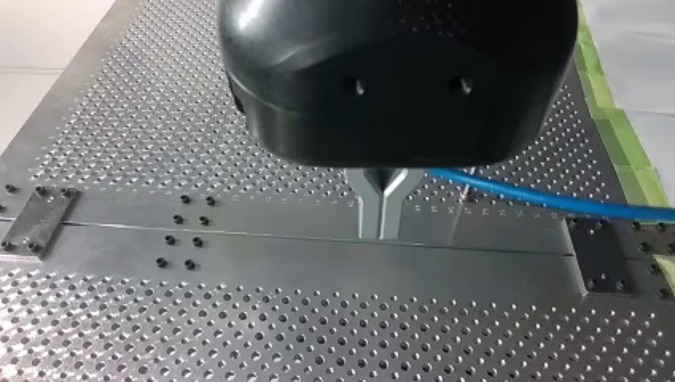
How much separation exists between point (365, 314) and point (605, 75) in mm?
569

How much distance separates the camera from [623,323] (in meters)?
0.484

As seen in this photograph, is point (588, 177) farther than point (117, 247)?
Yes

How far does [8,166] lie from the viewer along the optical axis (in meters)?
0.608

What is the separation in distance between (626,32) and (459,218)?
561 millimetres

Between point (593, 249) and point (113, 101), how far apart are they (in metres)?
0.655

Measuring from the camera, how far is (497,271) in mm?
521

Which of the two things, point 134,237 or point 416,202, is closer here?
point 134,237

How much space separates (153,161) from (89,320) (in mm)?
222

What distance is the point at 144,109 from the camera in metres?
0.686

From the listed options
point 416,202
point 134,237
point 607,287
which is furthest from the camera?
point 416,202

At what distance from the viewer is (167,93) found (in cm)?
71.0

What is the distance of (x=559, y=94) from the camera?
723 millimetres

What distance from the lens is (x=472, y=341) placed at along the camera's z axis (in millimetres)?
469

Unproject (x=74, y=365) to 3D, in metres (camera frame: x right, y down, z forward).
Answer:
(-0.247, 0.147, 0.447)

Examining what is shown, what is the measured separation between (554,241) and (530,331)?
0.123 meters

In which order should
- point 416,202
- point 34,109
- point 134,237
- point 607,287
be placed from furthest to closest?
point 34,109
point 416,202
point 134,237
point 607,287

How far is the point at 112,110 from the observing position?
68.1cm

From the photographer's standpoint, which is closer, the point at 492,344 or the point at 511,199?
the point at 492,344

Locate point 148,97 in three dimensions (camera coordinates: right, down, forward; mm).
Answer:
(-281, -156, 702)

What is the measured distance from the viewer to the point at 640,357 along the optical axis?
1.517 feet

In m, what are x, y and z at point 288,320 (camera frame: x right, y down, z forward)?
(-0.053, 0.113, 0.478)

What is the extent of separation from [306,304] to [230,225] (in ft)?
0.449
